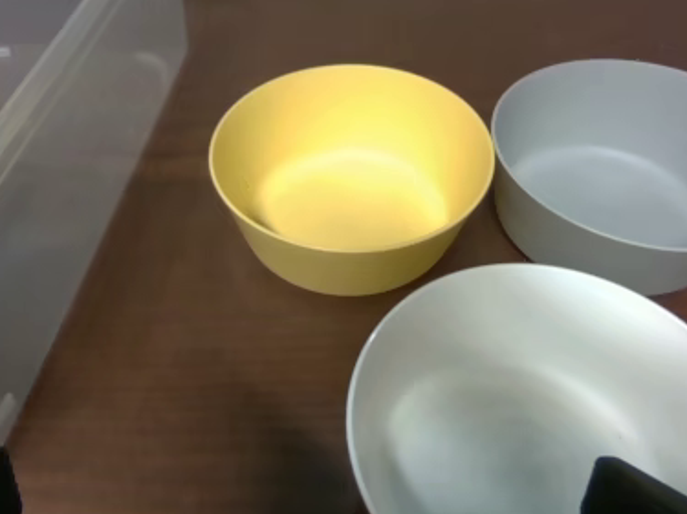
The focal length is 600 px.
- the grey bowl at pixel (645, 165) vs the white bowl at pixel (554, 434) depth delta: 85 millimeters
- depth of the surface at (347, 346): 248 millimeters
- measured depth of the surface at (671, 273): 235 millimeters
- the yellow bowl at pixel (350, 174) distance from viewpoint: 308 millimeters
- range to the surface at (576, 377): 225 millimeters
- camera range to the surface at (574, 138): 311 millimeters
